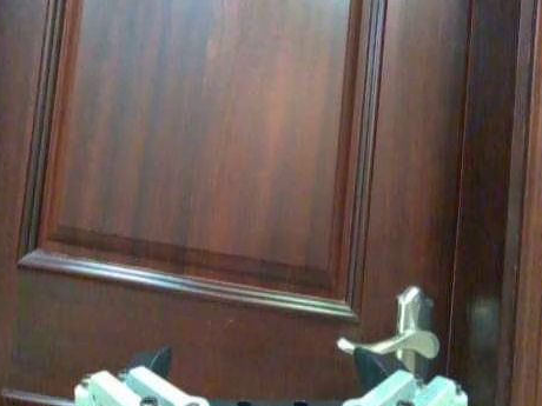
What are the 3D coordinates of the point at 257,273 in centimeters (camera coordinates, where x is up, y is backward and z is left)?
(-6.6, -47.2, 1.8)

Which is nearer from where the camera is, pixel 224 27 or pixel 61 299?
pixel 61 299

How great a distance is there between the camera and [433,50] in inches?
20.09

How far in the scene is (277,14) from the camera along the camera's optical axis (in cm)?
50.5

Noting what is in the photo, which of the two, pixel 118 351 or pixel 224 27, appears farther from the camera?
pixel 224 27

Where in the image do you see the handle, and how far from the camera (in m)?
(397,338), 0.432 m

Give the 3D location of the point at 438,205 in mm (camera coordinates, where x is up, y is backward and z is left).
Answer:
(-3, -492, -206)

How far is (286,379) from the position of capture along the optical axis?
460 millimetres

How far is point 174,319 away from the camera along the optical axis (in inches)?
18.06

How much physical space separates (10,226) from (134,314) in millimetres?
179

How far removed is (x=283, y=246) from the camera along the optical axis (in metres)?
0.477

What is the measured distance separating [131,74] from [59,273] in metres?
0.208

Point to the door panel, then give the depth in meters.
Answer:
(205, 121), 0.486 meters

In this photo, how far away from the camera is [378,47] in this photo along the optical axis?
1.665 feet

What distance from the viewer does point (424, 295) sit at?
0.479 metres

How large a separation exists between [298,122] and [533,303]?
0.284m

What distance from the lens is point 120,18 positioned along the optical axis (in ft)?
1.611

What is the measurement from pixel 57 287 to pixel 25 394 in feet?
0.344
